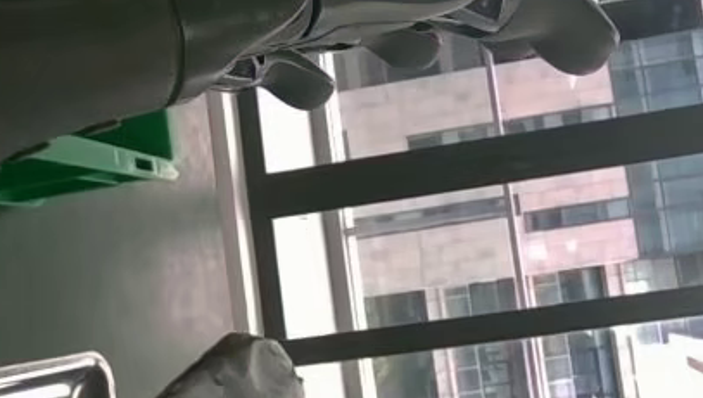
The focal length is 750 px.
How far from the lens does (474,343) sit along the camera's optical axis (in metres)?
2.940

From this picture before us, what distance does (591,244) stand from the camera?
9.402 ft

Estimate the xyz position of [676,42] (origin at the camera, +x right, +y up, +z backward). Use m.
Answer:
(1.278, 0.614, -2.869)

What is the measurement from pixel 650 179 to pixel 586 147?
27.5cm

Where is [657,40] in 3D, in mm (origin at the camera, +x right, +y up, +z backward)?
(1213, 625, -2898)

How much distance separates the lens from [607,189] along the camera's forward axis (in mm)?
2883

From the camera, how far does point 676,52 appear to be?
9.390 feet

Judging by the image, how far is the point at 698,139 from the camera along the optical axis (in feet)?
9.059

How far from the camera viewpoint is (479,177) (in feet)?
10.034

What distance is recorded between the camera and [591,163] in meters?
2.906

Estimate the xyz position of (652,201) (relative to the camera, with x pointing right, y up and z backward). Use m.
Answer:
(1.168, -0.010, -2.811)

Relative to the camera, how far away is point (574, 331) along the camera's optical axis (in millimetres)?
2812

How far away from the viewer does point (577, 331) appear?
280.9 centimetres
